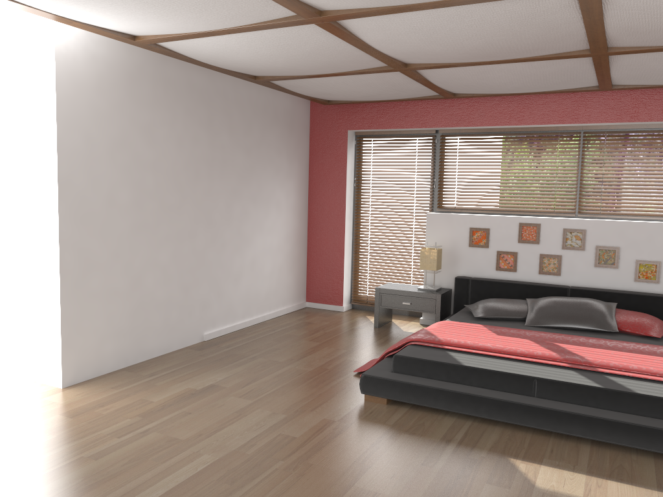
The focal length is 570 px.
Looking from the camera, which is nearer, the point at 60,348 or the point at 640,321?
the point at 60,348

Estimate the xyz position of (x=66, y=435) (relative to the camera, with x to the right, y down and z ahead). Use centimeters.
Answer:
(-149, 105, 322)

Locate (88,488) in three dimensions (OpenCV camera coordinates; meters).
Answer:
(-1.13, 1.11, 2.66)

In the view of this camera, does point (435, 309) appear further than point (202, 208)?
Yes

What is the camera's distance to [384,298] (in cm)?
592

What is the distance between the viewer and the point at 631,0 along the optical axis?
2.80 meters

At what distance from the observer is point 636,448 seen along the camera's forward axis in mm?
3130

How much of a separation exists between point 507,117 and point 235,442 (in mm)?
4181

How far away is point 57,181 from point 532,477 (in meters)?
3.38

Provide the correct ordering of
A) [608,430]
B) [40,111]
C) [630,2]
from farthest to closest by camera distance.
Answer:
[40,111]
[608,430]
[630,2]

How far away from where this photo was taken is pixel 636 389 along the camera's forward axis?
330cm

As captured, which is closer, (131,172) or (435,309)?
(131,172)

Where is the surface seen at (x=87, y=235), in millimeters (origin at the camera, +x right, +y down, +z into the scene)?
(-1725, -94, 4062)

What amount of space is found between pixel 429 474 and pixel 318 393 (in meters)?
1.26

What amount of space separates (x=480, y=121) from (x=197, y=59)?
296 centimetres

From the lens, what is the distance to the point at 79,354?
13.4ft

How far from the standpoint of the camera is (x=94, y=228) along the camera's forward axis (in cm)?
411

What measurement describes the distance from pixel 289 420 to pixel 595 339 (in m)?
2.39

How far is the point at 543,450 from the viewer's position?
3.18m

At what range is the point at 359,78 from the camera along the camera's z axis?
4856mm

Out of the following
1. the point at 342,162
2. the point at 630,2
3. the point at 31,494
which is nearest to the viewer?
the point at 31,494

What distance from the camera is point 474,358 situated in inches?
152

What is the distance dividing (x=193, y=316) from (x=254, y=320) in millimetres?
951
